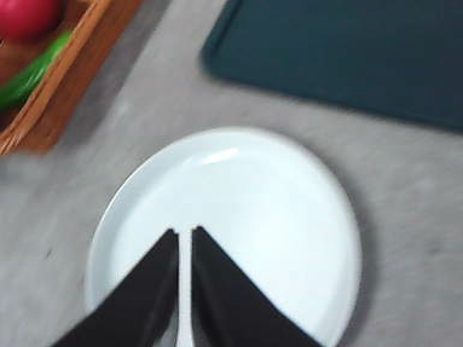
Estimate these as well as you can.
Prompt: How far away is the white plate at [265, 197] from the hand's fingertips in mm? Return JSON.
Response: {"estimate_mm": 255}

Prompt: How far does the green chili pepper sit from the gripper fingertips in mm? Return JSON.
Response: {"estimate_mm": 411}

